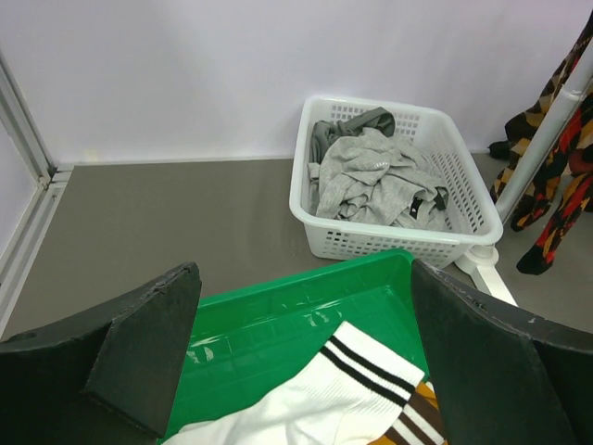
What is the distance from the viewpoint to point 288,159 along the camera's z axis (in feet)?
2.273

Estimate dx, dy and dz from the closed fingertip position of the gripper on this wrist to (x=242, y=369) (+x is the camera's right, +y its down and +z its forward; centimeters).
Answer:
(-6.4, 13.8, 23.9)

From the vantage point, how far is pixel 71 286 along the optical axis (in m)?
0.448

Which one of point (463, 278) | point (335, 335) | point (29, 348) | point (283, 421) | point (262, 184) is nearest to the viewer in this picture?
point (29, 348)

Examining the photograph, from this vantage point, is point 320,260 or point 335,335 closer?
point 335,335

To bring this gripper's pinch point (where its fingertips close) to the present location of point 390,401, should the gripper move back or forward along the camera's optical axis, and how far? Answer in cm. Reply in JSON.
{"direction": "forward", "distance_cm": 21.4}

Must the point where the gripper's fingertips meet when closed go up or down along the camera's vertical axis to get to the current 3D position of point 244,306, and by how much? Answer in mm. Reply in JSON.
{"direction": "down", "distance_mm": 73}

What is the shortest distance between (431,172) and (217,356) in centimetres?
43.3

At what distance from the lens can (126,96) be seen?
59.4 cm

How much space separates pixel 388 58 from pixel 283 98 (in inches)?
7.79

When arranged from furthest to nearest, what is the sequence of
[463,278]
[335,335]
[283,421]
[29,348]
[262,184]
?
[262,184]
[463,278]
[335,335]
[283,421]
[29,348]

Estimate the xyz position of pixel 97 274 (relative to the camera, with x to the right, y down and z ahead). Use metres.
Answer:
(-0.264, 0.067, 0.465)

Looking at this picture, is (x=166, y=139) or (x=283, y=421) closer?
(x=283, y=421)

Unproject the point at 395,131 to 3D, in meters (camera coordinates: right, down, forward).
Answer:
(0.178, -0.174, 0.684)

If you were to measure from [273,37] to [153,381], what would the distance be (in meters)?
0.582

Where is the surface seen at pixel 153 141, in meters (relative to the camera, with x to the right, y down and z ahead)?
(-0.269, -0.148, 0.655)

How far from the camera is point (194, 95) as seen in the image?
613 millimetres

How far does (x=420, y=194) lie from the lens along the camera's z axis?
512mm

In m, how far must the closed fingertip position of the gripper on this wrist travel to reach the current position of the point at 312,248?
0.350

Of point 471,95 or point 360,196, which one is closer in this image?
point 360,196

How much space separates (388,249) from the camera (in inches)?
17.92

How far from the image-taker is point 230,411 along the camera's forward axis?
35.6cm

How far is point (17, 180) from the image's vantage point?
58.1 cm

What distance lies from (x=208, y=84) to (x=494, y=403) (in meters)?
0.624

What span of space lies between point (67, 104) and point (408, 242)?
1.888 feet

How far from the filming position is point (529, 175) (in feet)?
1.358

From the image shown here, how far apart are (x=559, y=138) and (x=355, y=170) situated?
10.11 inches
